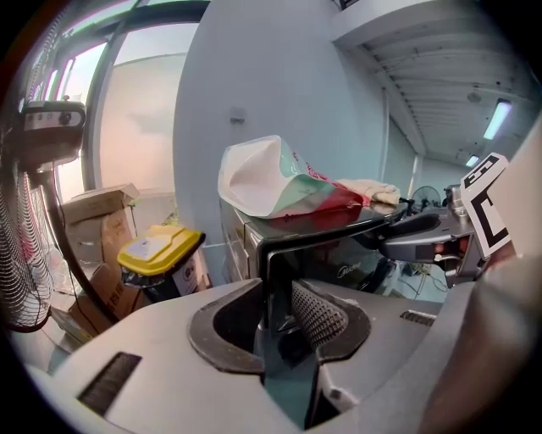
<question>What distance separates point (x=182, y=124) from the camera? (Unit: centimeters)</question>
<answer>52.7 centimeters.</answer>
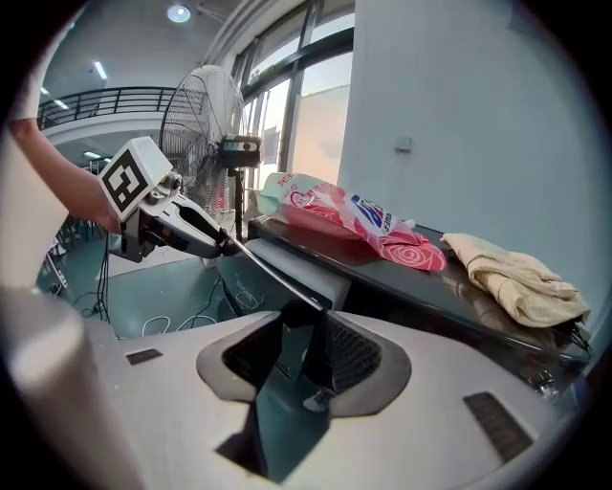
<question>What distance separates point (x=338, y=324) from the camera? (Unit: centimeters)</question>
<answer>8.4 centimeters.</answer>
